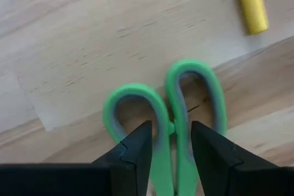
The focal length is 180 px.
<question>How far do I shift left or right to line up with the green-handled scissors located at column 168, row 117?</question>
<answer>About 4 millimeters left, I think.</answer>
